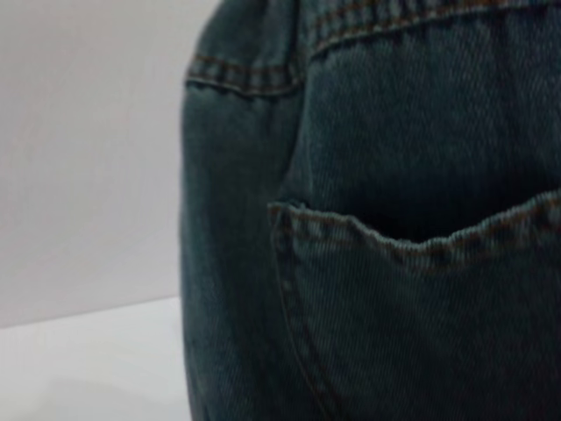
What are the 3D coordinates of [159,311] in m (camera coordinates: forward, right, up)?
(0.462, -0.100, -0.086)

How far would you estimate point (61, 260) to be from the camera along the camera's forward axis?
38.1 centimetres

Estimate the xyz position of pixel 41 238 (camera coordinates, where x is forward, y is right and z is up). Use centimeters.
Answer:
(36.2, -15.7, -1.7)

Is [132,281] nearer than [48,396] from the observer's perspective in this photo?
No

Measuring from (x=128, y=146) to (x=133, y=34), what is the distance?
3.07 inches

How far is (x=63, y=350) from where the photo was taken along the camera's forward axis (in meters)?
0.368

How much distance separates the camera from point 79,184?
1.212 feet

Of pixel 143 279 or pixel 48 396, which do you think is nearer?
pixel 48 396

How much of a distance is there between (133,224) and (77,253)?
48 mm

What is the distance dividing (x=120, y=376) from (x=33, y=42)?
0.216 m

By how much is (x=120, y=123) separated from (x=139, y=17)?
0.238 ft

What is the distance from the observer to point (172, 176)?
1.419 feet

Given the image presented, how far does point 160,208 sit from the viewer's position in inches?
17.11

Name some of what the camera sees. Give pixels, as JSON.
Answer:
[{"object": "shorts", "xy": [394, 307]}]

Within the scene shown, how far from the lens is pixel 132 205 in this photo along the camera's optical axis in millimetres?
411

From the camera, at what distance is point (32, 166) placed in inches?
13.35

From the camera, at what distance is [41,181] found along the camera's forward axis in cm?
34.8
